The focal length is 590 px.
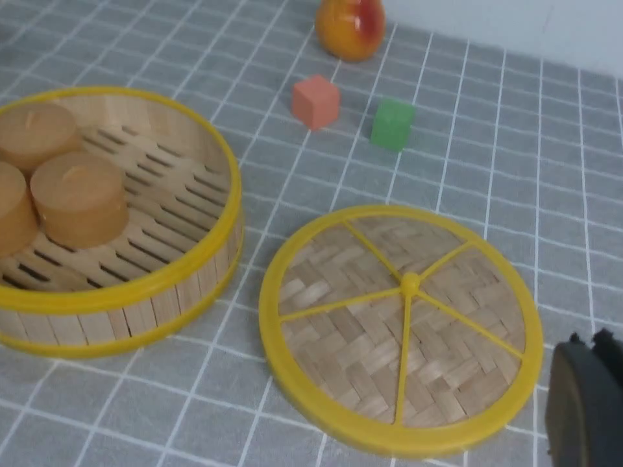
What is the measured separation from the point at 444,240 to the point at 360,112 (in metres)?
0.214

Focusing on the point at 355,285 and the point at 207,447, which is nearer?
the point at 207,447

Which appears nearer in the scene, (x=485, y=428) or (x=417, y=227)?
(x=485, y=428)

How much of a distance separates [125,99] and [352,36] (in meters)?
0.276

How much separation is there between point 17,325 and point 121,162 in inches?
7.06

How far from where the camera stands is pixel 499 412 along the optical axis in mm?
402

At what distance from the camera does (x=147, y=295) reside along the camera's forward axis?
16.04 inches

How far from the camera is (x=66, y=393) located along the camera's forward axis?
417mm

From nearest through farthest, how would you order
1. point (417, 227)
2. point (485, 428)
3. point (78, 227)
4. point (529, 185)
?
1. point (485, 428)
2. point (78, 227)
3. point (417, 227)
4. point (529, 185)

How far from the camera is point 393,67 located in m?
0.714

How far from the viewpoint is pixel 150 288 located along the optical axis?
0.406m

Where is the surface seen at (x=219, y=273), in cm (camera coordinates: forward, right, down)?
(45.7, -7.0, 3.1)

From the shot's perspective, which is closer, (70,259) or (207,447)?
(207,447)

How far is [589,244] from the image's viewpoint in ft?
1.771

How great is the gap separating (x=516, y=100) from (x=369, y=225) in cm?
30.5

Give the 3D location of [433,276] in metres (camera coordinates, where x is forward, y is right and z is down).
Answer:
(0.462, 0.097, 0.034)

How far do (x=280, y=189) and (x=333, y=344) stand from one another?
19.1 cm

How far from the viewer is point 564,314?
19.06 inches

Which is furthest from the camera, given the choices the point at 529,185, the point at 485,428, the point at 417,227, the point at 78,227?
the point at 529,185

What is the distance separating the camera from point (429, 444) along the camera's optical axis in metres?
0.386

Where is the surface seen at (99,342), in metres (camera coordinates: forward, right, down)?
(0.426, -0.147, 0.077)

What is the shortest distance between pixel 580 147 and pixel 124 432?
535 millimetres

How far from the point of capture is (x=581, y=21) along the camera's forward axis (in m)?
0.713
